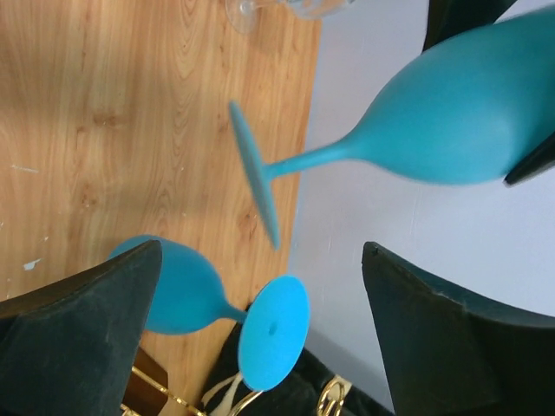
Input: Is the spot at pixel x=462, y=127 farther from the camera than the spot at pixel x=247, y=37?
(A) Yes (B) No
Output: B
Input: what is distance of the spot at pixel x=404, y=386 to the camera
(A) 19.2 centimeters (B) 10.3 centimeters
Output: B
Input: Work out whether the spot at pixel x=197, y=111 or the spot at pixel x=284, y=294 is the more distant one.
(A) the spot at pixel x=197, y=111 (B) the spot at pixel x=284, y=294
Output: A
Input: Which is farther away in this picture, the spot at pixel x=15, y=73 or the spot at pixel x=461, y=49?
(A) the spot at pixel x=15, y=73 (B) the spot at pixel x=461, y=49
Output: A
